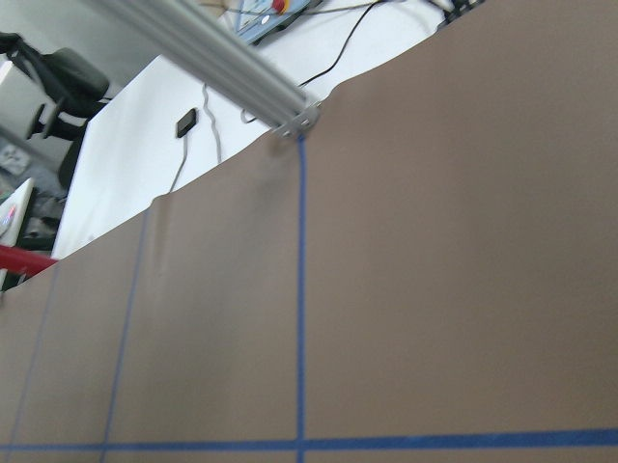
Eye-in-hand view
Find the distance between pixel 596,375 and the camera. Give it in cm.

29.8

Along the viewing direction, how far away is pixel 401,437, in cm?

37.2

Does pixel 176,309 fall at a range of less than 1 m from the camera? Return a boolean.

True

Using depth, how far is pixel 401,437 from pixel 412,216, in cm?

19.9

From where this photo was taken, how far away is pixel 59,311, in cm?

93.6

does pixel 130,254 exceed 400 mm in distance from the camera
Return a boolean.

True

